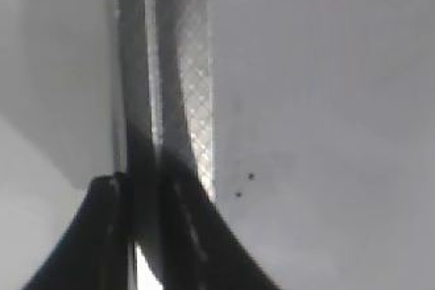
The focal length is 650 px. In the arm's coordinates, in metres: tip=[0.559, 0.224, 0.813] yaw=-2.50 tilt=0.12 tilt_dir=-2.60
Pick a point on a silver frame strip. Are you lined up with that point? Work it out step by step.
Silver frame strip: at (167, 24)
Spot straight below the gripper: (146, 231)
Gap right in the image ≈ 0.003 m
Gap up in the image ≈ 0.043 m
Image right, in the arm's axes = (cos(yaw), sin(yaw)) = (cos(-2.50), sin(-2.50)) = (-0.801, -0.598)
Image up, in the arm's axes = (-sin(yaw), cos(yaw)) = (0.598, -0.801)
Move = gap right * image right + gap up * image up = 0.003 * (-0.801, -0.598) + 0.043 * (0.598, -0.801) = (0.023, -0.036) m
Goal = tip + move = (0.559, 0.224) + (0.023, -0.036) = (0.582, 0.188) m
Distance to move = sqrt(0.023^2 + (-0.036)^2) = 0.043 m
Lined up (within 0.02 m)? 0.043 >= 0.02, so no
